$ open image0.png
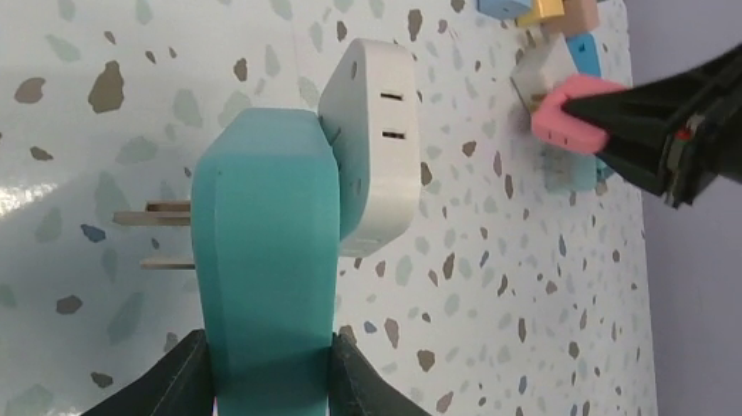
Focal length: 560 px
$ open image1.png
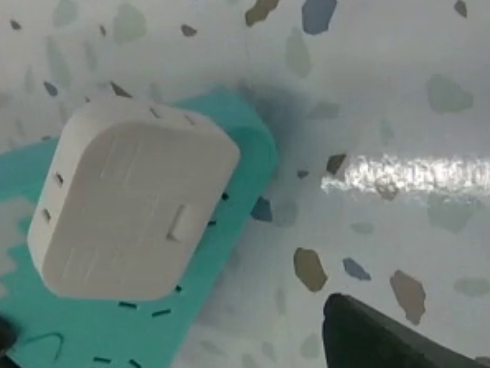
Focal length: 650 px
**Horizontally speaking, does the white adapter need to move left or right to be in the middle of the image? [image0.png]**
Left

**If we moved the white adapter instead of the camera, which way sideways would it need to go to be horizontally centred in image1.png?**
Right

